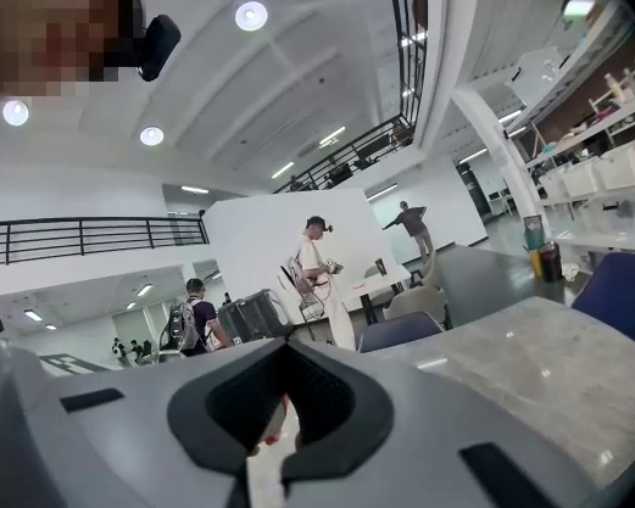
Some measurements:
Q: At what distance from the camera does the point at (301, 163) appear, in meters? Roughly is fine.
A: Approximately 7.89 m
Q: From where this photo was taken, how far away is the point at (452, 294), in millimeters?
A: Approximately 2563 mm
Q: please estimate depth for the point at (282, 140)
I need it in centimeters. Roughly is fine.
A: Approximately 645 cm
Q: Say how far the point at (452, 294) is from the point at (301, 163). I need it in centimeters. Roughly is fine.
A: Approximately 766 cm
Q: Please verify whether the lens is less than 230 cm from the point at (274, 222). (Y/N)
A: N
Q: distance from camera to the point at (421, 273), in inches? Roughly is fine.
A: Approximately 81 in
